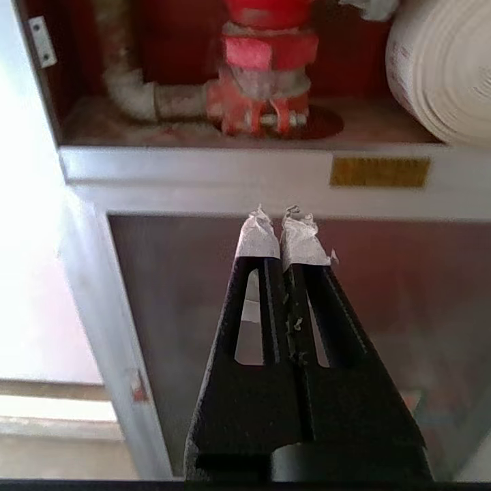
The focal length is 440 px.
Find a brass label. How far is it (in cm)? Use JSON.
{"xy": [358, 171], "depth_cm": 41.9}
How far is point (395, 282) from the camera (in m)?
0.515
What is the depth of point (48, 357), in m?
1.036
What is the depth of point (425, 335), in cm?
57.3
